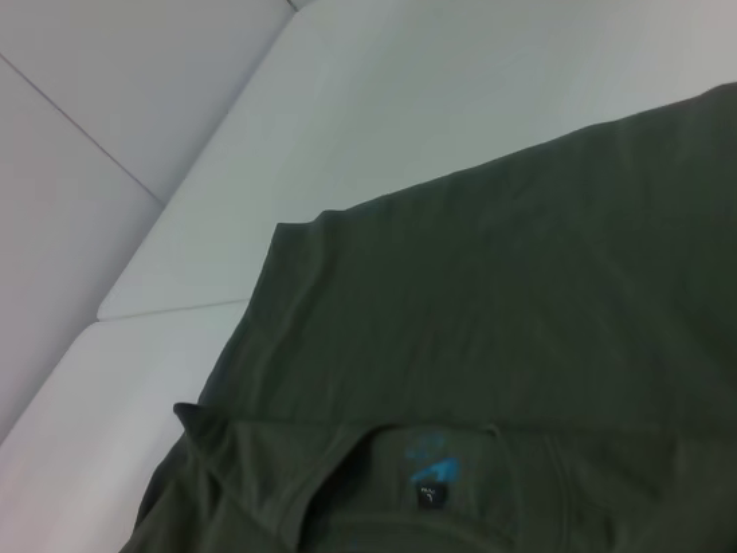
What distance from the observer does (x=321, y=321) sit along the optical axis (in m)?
0.623

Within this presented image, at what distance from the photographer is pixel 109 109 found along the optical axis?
3.303 feet

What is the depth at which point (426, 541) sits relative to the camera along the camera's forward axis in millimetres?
424

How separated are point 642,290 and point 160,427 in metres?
0.421

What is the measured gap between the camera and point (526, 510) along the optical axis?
39.5cm

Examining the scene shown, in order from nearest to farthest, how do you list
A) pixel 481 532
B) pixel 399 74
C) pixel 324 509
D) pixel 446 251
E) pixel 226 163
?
1. pixel 481 532
2. pixel 324 509
3. pixel 446 251
4. pixel 399 74
5. pixel 226 163

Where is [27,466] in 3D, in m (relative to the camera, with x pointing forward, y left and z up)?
(0.800, 0.332, -0.185)

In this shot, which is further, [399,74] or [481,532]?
[399,74]

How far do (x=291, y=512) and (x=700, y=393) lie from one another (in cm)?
25.3

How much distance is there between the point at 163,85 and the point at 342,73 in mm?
265

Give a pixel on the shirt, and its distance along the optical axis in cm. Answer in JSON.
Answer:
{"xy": [532, 346], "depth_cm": 46.4}

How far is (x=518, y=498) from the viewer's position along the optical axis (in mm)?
403

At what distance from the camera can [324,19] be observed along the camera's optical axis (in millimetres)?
1115

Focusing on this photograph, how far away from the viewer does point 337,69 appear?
96.3cm

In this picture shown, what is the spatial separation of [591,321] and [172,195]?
734 millimetres

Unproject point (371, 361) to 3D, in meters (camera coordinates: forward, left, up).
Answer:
(0.552, -0.002, -0.058)

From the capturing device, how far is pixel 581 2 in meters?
0.690

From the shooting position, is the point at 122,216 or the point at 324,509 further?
the point at 122,216
